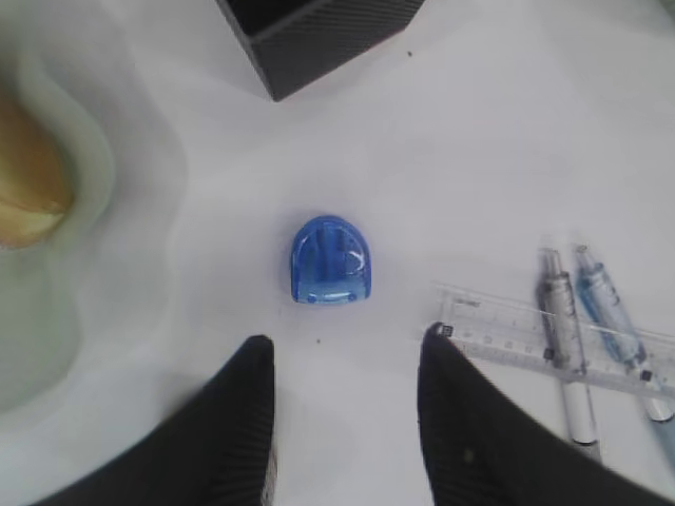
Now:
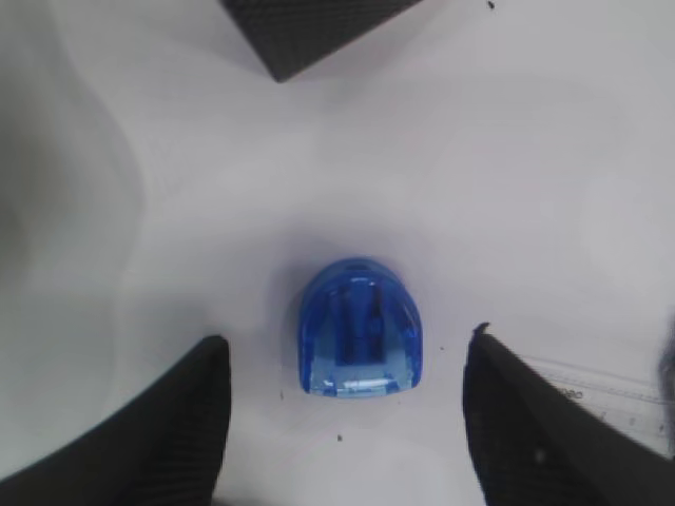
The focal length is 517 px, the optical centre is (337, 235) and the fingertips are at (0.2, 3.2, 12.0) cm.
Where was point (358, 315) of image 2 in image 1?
[329, 249]
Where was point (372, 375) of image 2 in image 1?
[339, 290]
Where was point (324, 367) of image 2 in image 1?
[307, 284]
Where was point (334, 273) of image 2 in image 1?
[313, 223]
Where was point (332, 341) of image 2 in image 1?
[312, 266]
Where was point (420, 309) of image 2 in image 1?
[370, 246]
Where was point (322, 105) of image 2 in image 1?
[303, 118]
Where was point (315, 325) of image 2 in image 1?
[301, 256]
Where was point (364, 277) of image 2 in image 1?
[332, 223]
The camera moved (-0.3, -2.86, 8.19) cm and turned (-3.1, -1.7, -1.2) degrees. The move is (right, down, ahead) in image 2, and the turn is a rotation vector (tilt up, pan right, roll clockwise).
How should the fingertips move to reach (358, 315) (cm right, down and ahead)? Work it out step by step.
Same point in image 1: (329, 249)
Lens distortion: small
With the camera's turn undone = (329, 249) rotated by (3.1, 1.7, 1.2) degrees = (344, 221)
Parallax in y = 221 − 315 = -94 px
Pixels from centre = 221 − 235 = -14 px
Depth = (focal length × move down − pixels from centre × move ahead) ÷ parallax = (517 × (-2.86) − (-14) × 8.19) ÷ (-94) = (-1478.62 − (-114.66)) ÷ (-94) = -1363.96 ÷ (-94) = 14.5 cm
Right of the camera = (x − centre x) × depth ÷ focal length = (358 − 337) × 14.5 ÷ 517 = 0.6 cm
Down from the camera = (y − centre y) × depth ÷ focal length = (315 − 235) × 14.5 ÷ 517 = 2.2 cm
From the fingertips = (right, down, depth) − fingertips = (0.6, 2.2, 14.5) − (0.2, 3.2, 12.0) = (0.4, -1.0, 2.5) cm
Between the fingers? no
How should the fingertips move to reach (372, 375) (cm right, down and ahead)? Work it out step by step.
Same point in image 1: (339, 290)
Lens distortion: small
With the camera's turn undone = (339, 290) rotated by (3.1, 1.7, 1.2) degrees = (353, 262)
Parallax in y = 262 − 375 = -113 px
Pixels from centre = 262 − 235 = 27 px
Depth = (focal length × move down − pixels from centre × move ahead) ÷ parallax = (517 × (-2.86) − 27 × 8.19) ÷ (-113) = (-1478.62 − 221.13) ÷ (-113) = -1699.75 ÷ (-113) = 15.0 cm
Right of the camera = (x − centre x) × depth ÷ focal length = (372 − 337) × 15.0 ÷ 517 = 1.0 cm
Down from the camera = (y − centre y) × depth ÷ focal length = (375 − 235) × 15.0 ÷ 517 = 4.1 cm
From the fingertips = (right, down, depth) − fingertips = (1.0, 4.1, 15.0) − (0.2, 3.2, 12.0) = (0.8, 0.9, 3.0) cm
Between the fingers? no
